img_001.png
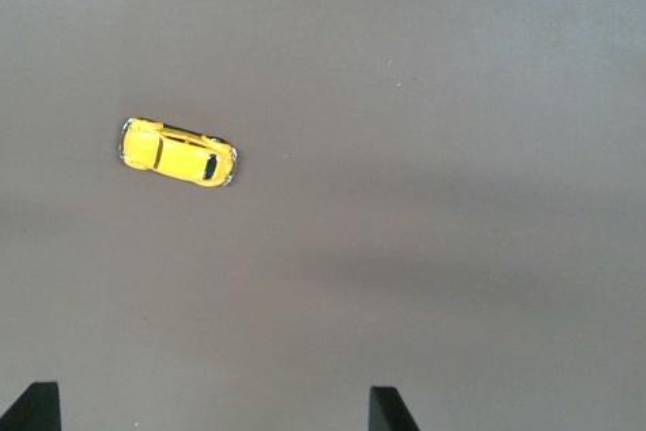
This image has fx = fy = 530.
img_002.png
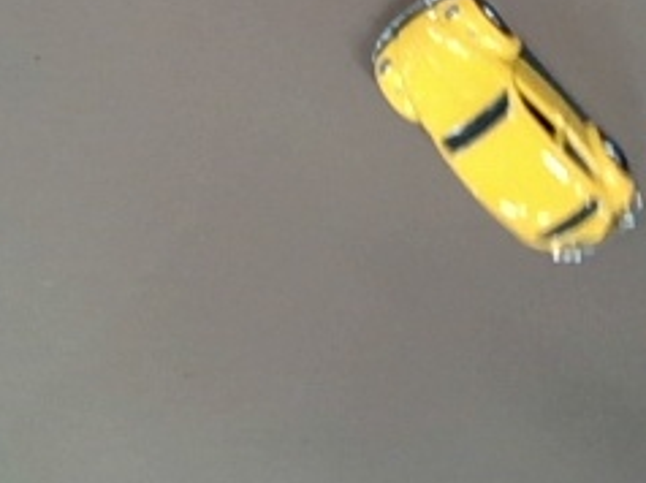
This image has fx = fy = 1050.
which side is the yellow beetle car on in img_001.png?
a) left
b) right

a)

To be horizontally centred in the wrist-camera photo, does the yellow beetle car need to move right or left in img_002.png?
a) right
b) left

b)

